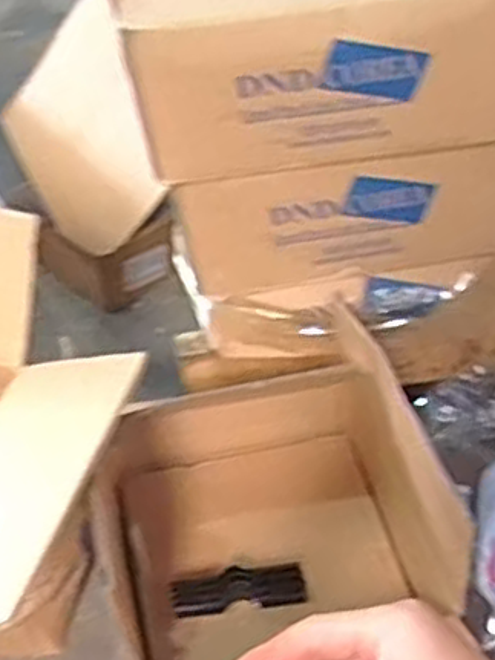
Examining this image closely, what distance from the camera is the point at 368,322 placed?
0.928 meters

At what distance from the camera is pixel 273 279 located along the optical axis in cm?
90.1

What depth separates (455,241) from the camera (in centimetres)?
89.5

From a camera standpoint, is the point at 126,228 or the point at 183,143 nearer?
the point at 183,143

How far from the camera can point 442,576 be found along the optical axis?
2.672 ft

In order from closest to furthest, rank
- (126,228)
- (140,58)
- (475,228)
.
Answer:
1. (140,58)
2. (475,228)
3. (126,228)

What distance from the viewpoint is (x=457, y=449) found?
0.995 meters

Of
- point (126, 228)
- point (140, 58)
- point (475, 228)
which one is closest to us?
point (140, 58)

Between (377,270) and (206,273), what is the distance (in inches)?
6.47

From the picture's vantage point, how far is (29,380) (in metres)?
0.817

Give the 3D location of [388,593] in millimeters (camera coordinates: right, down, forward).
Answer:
(143, 268, 927)

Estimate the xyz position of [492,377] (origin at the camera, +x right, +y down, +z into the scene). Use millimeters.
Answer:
(264, 51, 991)

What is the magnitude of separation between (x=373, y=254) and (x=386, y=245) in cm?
1.7

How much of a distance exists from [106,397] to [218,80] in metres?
0.264

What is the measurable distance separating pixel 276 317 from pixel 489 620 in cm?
36.8

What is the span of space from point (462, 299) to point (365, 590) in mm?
322

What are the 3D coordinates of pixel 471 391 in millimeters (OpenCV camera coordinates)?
(240, 66, 989)

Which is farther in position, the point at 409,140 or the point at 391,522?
the point at 391,522

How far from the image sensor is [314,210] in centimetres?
84.5

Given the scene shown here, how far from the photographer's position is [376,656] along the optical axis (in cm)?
37.6

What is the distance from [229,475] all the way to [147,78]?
0.472 metres

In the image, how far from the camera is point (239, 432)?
1.047 meters
